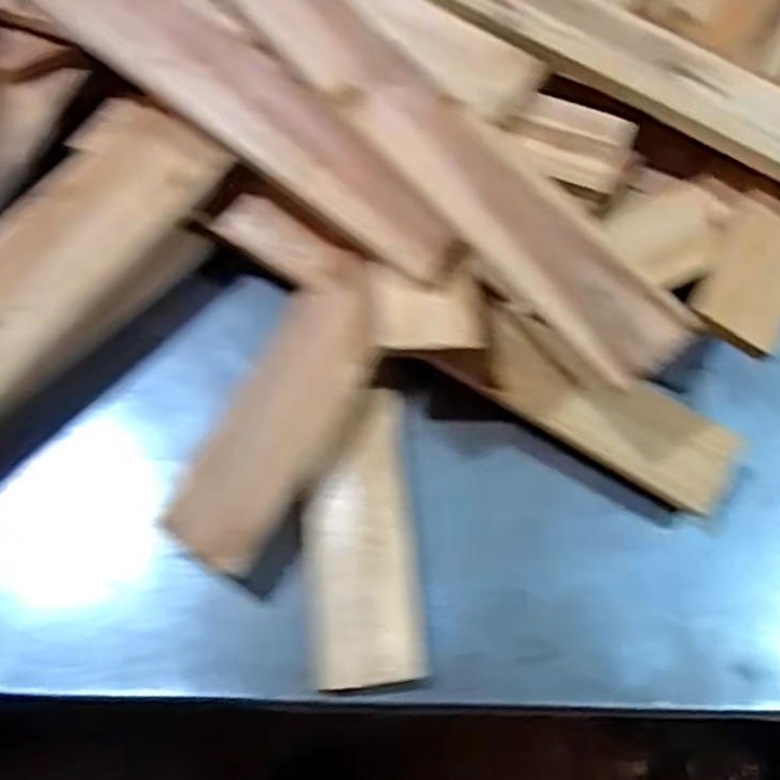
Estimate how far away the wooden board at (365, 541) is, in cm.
48.0
